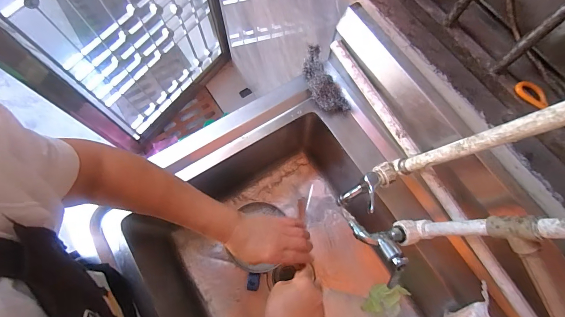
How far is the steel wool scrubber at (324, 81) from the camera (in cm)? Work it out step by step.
Endpoints: (308, 44), (343, 112)
Physical span ≈ 14.5 cm
Span in the image = √((343 − 308)² + (112 − 44)²) = 76 px
Focal length ≈ 290 px
Depth = focal length × physical span ÷ span in the image = 290 × 14.5 ÷ 76 = 55.3 cm
